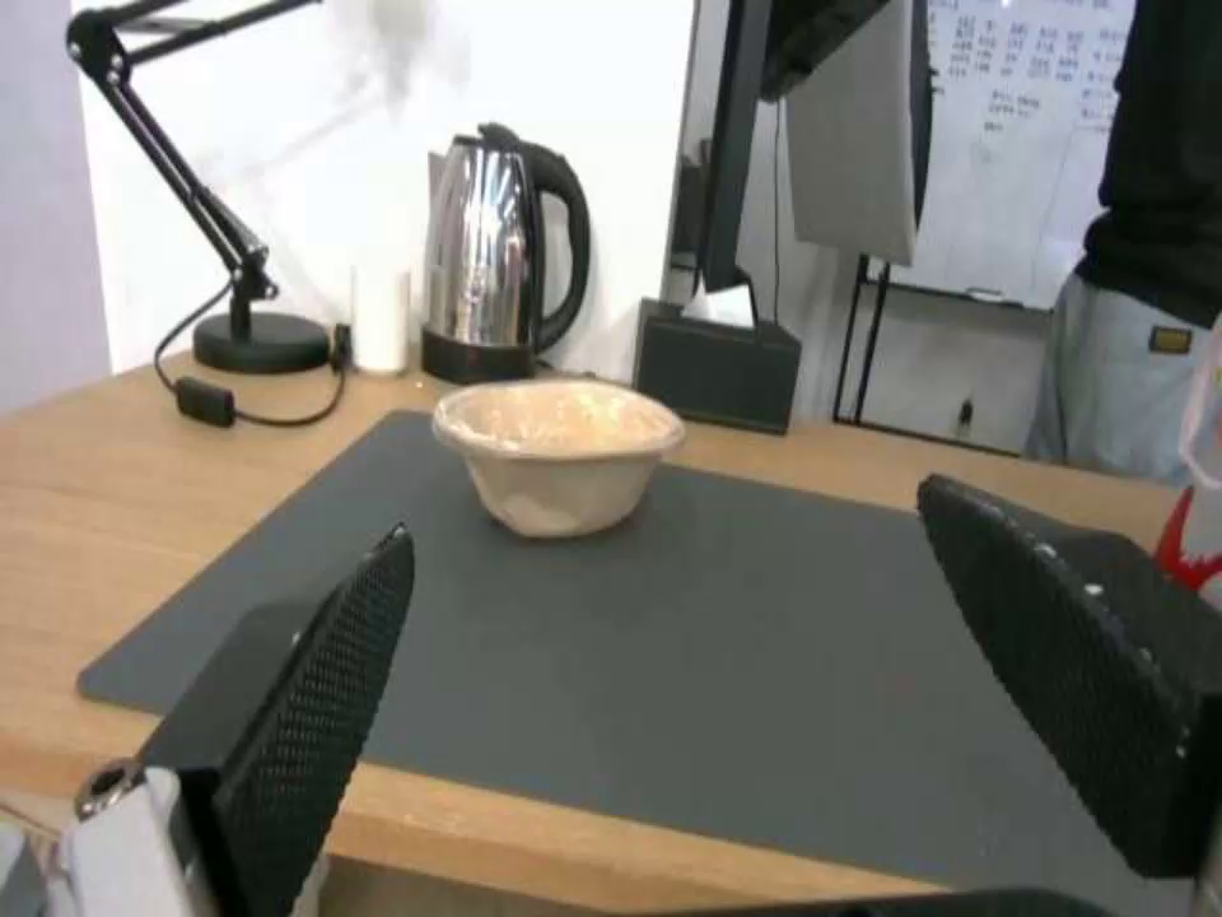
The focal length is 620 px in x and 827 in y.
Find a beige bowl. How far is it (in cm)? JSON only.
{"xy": [558, 451], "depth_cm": 41.1}
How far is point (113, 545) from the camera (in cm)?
37.3
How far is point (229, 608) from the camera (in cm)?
33.5
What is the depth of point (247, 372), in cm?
68.4
